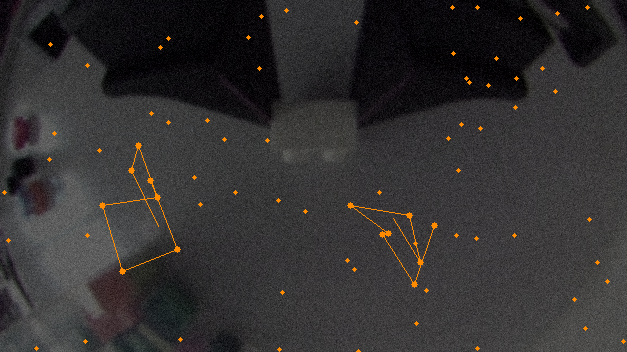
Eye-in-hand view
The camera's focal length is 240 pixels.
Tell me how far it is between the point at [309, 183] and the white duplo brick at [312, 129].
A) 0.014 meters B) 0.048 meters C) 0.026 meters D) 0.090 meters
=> B)
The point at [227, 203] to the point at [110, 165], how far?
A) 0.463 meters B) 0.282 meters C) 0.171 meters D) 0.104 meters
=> D)
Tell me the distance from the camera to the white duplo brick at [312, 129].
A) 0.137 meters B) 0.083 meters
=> B)
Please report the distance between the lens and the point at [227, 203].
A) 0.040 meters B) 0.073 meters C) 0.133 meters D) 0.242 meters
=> C)
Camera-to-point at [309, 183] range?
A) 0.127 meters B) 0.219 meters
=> A)
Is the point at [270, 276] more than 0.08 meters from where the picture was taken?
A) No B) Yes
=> B)
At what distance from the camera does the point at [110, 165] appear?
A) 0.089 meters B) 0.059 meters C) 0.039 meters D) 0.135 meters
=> D)
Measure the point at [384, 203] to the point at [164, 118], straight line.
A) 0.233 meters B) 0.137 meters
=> B)
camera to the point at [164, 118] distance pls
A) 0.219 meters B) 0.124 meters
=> B)
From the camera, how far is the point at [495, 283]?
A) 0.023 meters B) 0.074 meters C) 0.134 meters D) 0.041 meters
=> C)
